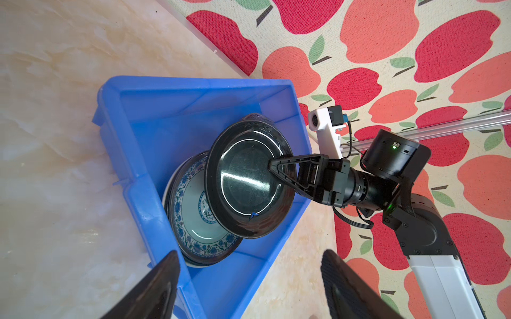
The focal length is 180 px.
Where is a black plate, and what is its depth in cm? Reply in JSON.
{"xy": [249, 179], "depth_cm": 25.8}
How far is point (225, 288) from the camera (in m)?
0.220
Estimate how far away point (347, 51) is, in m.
0.419
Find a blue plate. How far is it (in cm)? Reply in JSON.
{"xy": [193, 221], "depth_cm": 24.9}
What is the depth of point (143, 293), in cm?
6.5
